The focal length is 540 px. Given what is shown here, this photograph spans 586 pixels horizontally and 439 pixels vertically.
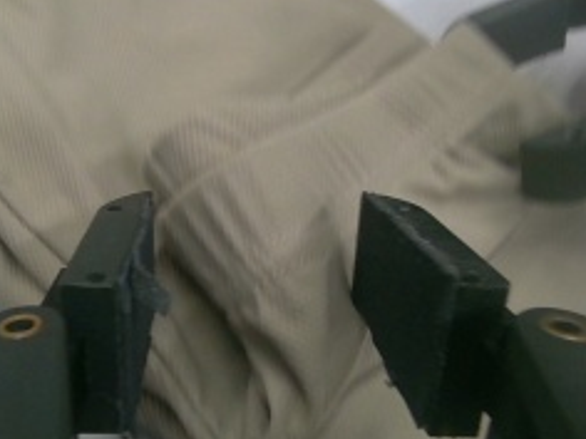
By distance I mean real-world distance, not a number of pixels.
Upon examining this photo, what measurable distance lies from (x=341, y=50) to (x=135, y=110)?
7.9cm

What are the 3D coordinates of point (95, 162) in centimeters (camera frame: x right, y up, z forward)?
(-5.7, 1.7, 14.9)

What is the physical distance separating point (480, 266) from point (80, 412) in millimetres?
61

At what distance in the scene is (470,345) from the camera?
3.12 inches

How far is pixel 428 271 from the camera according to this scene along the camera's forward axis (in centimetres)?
8.4

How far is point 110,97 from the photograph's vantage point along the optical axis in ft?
0.536

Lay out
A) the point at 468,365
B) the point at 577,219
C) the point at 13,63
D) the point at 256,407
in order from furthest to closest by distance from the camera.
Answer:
the point at 577,219, the point at 13,63, the point at 256,407, the point at 468,365

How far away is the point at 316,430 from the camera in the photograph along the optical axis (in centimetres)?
11.2

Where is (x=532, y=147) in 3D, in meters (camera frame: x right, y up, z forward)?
(0.069, 0.021, 0.173)

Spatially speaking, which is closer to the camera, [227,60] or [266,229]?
[266,229]

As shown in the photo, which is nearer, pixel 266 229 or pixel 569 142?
pixel 266 229

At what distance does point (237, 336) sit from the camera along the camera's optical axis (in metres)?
0.119

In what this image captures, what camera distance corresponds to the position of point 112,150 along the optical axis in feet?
0.505

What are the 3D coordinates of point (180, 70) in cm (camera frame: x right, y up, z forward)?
(-3.8, 5.0, 17.7)

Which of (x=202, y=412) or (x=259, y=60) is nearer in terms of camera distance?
(x=202, y=412)

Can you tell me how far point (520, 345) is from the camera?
0.073 meters

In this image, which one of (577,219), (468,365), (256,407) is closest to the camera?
(468,365)

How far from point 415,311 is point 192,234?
50 mm

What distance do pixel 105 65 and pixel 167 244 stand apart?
7.9cm

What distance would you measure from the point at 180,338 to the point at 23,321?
0.051m

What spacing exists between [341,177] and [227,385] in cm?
6.0

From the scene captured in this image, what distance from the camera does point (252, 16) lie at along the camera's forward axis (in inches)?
7.81

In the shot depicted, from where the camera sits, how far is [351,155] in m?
0.150
